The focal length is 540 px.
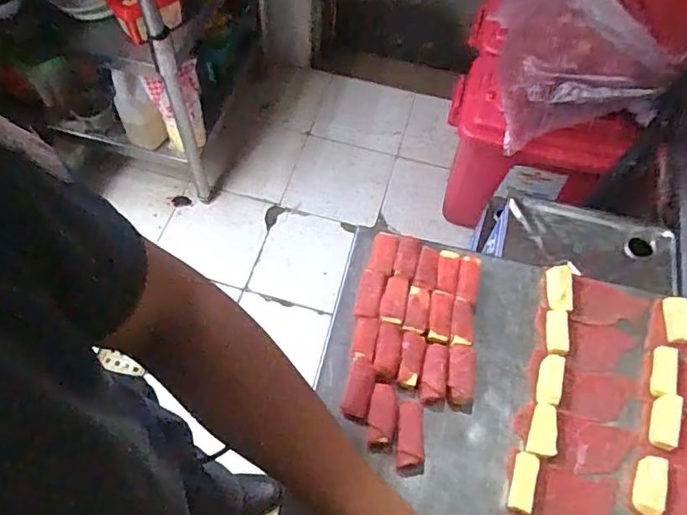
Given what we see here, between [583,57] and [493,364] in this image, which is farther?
[583,57]

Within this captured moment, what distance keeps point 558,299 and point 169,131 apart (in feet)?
4.02

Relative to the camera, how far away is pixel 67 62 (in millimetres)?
1410

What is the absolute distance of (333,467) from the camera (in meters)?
0.39

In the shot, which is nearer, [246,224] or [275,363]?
[275,363]

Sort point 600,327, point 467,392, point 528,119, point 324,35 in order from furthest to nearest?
point 324,35
point 528,119
point 600,327
point 467,392

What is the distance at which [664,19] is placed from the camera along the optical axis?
3.375 feet

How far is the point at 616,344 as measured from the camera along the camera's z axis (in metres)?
0.56

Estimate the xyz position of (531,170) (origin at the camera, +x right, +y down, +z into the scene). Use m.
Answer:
(0.466, -0.217, 1.377)

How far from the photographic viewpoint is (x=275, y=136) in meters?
2.06

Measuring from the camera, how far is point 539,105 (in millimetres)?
1200

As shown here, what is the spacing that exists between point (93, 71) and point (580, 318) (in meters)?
1.35

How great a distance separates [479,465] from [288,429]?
19.7cm

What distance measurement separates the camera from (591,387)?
53.1 centimetres

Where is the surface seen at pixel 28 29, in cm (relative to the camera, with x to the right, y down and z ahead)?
(-82.7, -60.0, 136.4)

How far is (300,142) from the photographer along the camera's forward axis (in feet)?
6.59

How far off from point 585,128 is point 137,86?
109.2cm

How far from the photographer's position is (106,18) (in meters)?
1.25

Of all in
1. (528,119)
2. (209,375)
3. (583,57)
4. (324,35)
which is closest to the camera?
(209,375)

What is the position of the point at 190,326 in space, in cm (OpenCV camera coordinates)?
(-11.1, 5.0, 38.5)

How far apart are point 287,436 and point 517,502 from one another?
220 mm

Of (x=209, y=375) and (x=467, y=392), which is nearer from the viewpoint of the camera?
(x=209, y=375)

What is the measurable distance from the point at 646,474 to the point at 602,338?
5.09 inches
